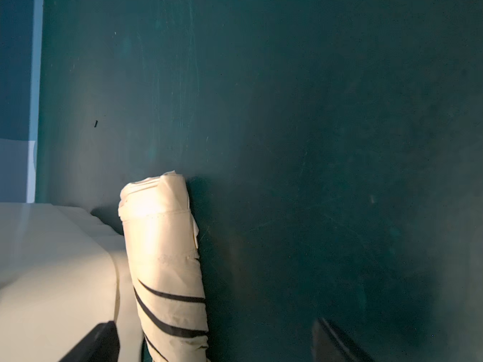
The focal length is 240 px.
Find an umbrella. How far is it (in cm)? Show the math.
Location: (167, 273)
Endpoints: (134, 289), (201, 276)
Span in pixels = sqrt((201 - 134)^2 + (289 - 276)^2) = 68 px
Real span ≈ 4.9 cm
Distance from the camera = focal length * real span / span in pixels = 240 * 4.9 / 68 = 17.3 cm
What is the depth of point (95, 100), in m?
0.30
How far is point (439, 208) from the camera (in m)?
0.10
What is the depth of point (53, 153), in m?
0.40
